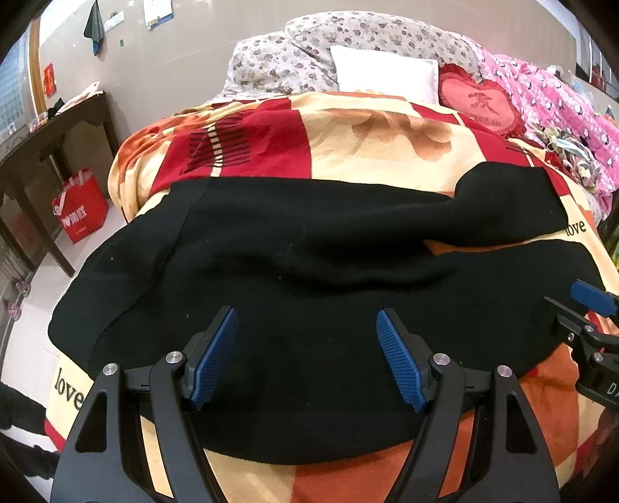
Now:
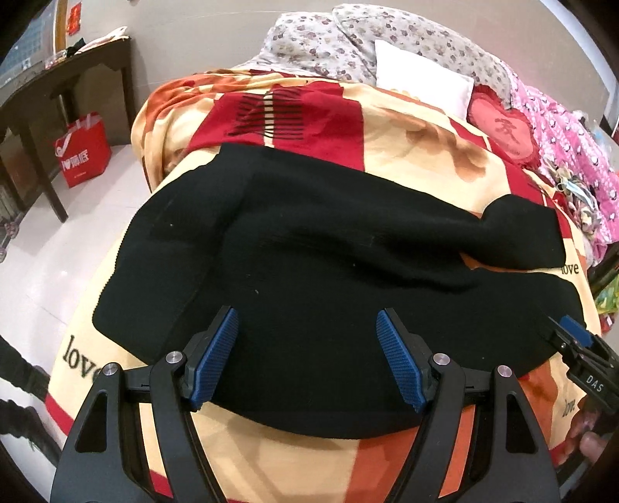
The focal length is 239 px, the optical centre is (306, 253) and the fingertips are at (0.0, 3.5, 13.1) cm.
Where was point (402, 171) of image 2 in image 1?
[355, 168]
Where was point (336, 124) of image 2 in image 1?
[280, 138]
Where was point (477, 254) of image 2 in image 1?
[448, 237]
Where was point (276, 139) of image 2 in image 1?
[225, 167]
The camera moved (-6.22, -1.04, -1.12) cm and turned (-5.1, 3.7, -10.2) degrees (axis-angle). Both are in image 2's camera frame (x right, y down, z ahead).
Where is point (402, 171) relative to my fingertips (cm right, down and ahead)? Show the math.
In image 1: (355, 168)
Lens distortion: too large to triangulate
Depth ≈ 27.6 cm
Right of the camera ≈ 12.3 cm
Down from the camera ≈ -10.4 cm
Offset = (right, down, depth) - fingertips = (12.3, -10.4, 27.6) - (0.0, 3.5, 13.1) = (12.3, -13.9, 14.5) cm
Between the fingers? no
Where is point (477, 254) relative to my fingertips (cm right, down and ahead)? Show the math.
In image 1: (448, 237)
Lens distortion: too large to triangulate
Depth ≈ 19.7 cm
Right of the camera ≈ 17.2 cm
Down from the camera ≈ 0.0 cm
Offset = (right, down, depth) - fingertips = (17.2, 0.0, 19.7) - (0.0, 3.5, 13.1) = (17.2, -3.5, 6.6) cm
Between the fingers? no
